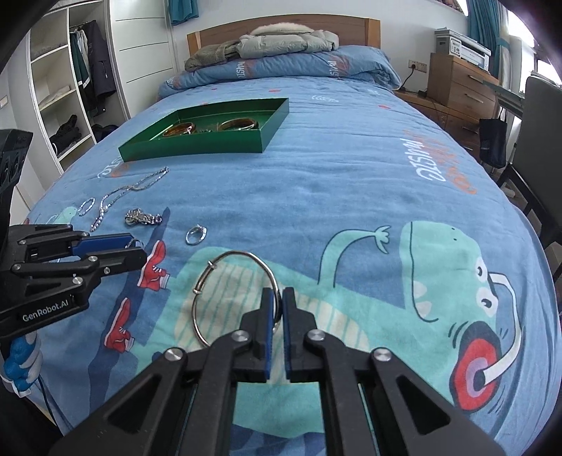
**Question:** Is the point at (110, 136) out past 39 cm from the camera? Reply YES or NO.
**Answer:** YES

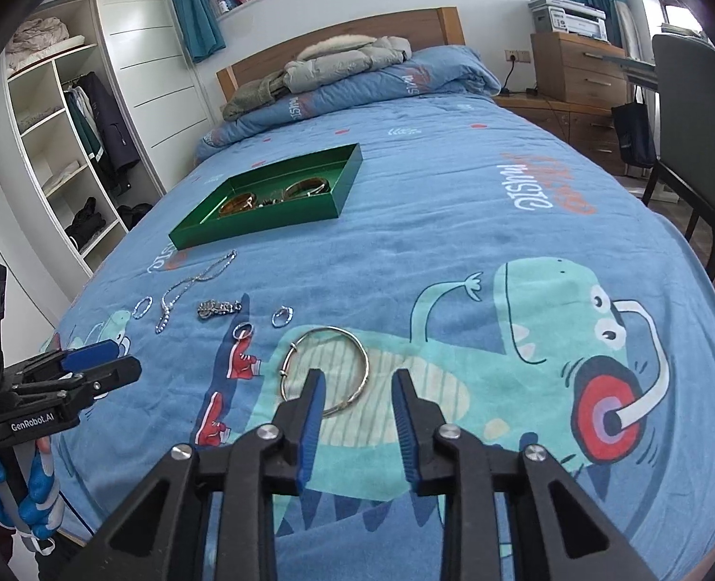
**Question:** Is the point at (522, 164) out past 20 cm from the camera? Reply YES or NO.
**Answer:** YES

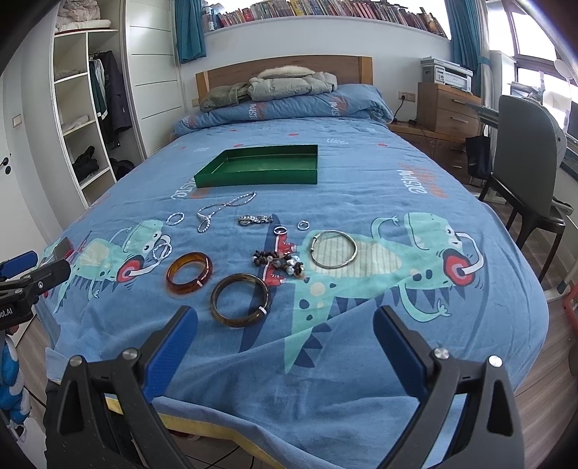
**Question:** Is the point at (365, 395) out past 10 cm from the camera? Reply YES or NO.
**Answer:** YES

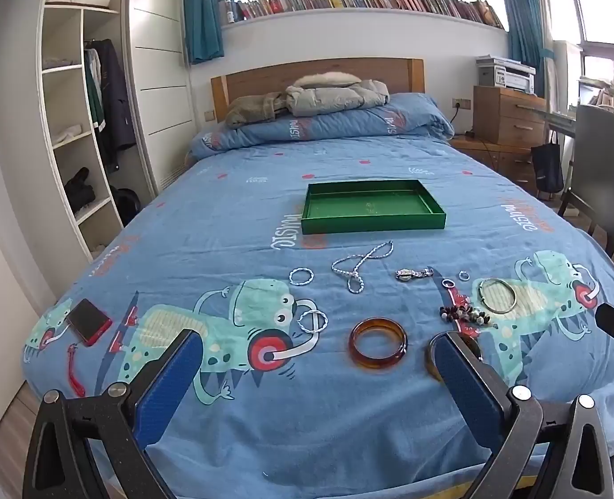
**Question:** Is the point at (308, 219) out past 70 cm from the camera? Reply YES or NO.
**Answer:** NO

